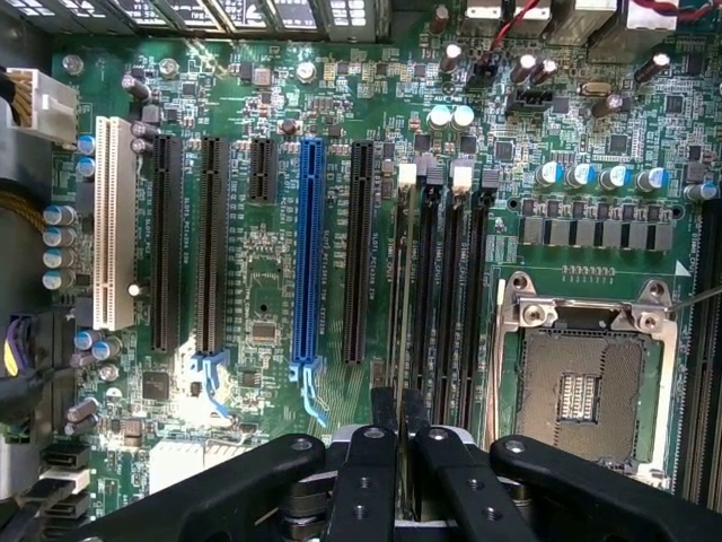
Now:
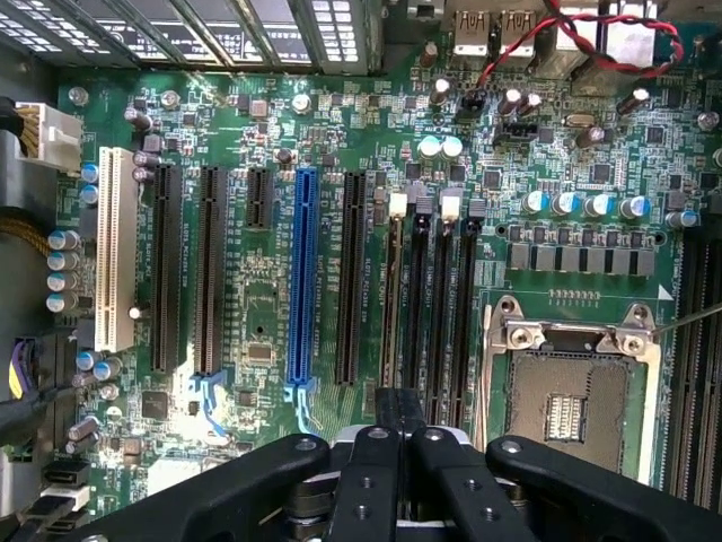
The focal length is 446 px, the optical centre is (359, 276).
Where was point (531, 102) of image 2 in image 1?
[547, 68]
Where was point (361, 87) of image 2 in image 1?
[368, 54]
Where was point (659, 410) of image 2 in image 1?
[675, 389]
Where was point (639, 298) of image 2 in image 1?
[655, 274]
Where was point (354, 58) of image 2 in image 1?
[362, 21]
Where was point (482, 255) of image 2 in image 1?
[493, 230]
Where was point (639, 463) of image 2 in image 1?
[653, 444]
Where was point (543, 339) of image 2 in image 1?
[556, 316]
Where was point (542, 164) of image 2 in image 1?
[556, 135]
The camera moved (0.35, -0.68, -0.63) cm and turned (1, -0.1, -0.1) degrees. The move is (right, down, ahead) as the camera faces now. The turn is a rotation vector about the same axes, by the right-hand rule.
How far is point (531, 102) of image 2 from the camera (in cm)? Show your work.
Match in image 1: (547, 68)
Lens distortion: small
Without the rotation = (547, 68) rotated by (-1, 0.1, 0.1) degrees = (547, 78)
Shift in y = 78 - 102 = -24 px
Pixels from centre = 78 - 276 = -198 px
Depth = (focal length * move down - pixels from centre * move ahead) / shift = (446 * (-0.68) - (-198) * (-0.63)) / (-24) = (-303.28 - 124.74) / (-24) = -428.02 / (-24) = 17.8 cm
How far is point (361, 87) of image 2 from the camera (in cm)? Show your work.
Match in image 1: (368, 54)
Lens distortion: small
Without the rotation = (368, 54) rotated by (-1, 0.1, 0.1) degrees = (369, 64)
Shift in y = 64 - 87 = -23 px
Pixels from centre = 64 - 276 = -212 px
Depth = (focal length * move down - pixels from centre * move ahead) / shift = (446 * (-0.68) - (-212) * (-0.63)) / (-23) = (-303.28 - 133.56) / (-23) = -436.84 / (-23) = 19.0 cm
